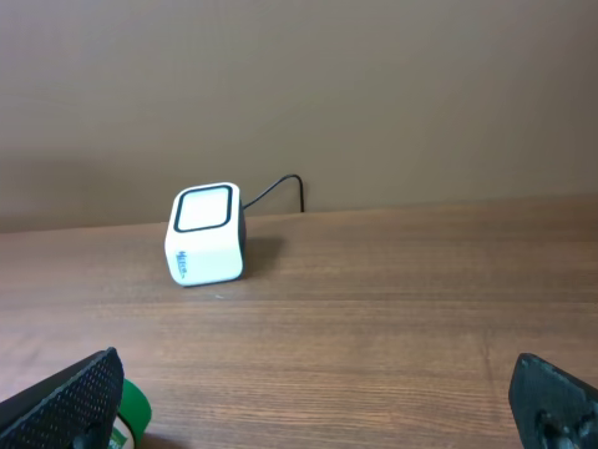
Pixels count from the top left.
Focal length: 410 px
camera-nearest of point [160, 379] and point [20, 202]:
point [160, 379]
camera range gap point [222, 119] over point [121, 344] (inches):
7.2
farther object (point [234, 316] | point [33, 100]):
point [33, 100]
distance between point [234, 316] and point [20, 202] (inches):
22.1
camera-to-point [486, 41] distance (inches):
19.0
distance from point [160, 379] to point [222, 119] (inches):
14.8
